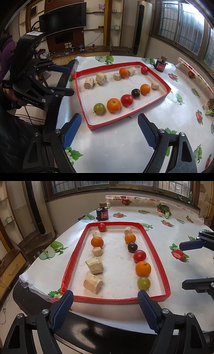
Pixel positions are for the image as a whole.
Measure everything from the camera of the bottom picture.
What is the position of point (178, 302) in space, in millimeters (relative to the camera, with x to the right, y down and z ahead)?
(154, 75, 160)

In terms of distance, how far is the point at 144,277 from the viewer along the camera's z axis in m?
0.184

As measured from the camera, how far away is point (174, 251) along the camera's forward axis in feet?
0.879

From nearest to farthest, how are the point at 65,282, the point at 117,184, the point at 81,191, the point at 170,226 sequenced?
the point at 65,282 → the point at 170,226 → the point at 117,184 → the point at 81,191

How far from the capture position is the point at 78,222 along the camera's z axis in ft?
1.286

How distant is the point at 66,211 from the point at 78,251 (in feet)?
5.823

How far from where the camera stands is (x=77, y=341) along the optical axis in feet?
0.371

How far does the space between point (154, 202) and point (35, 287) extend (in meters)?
0.819

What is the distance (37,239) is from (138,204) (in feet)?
3.957

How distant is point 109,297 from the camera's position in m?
0.183

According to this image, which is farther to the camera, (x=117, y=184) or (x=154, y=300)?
(x=117, y=184)

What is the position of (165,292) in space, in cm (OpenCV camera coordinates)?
(11.5, 5.0, 16.7)

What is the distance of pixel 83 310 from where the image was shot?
0.537 feet

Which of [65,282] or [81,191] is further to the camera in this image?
[81,191]

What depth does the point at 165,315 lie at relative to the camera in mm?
65

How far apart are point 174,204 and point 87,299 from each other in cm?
81.7

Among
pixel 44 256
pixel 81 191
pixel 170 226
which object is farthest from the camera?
pixel 81 191

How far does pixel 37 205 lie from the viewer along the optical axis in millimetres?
1155

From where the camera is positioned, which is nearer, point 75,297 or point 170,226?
point 75,297

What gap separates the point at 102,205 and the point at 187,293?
1.512 ft

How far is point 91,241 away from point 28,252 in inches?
39.50

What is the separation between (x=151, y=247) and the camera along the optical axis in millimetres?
250

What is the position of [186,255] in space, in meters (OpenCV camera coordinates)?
(0.268, -0.038, 0.252)
